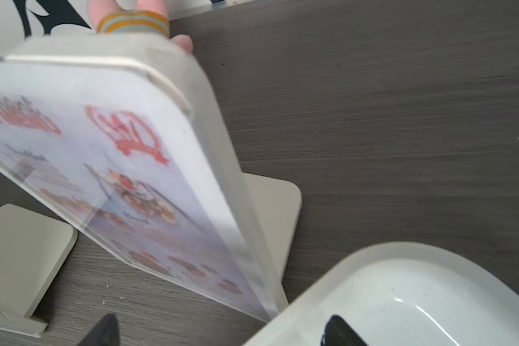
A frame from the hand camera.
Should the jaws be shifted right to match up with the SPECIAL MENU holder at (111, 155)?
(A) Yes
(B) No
(B)
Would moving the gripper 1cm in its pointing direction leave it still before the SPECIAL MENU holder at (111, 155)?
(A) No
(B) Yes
(B)
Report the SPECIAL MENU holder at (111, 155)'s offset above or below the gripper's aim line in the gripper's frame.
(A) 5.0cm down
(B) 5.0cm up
(B)
